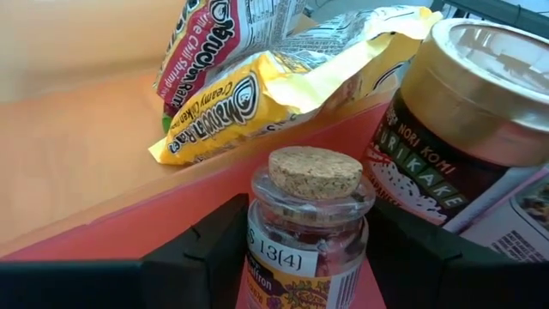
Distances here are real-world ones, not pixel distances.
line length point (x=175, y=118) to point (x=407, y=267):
13.0cm
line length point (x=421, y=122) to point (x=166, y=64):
13.7cm
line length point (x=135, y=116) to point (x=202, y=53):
9.5cm
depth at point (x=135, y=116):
20.9cm
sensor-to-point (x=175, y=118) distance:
15.3cm
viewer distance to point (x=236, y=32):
14.1cm
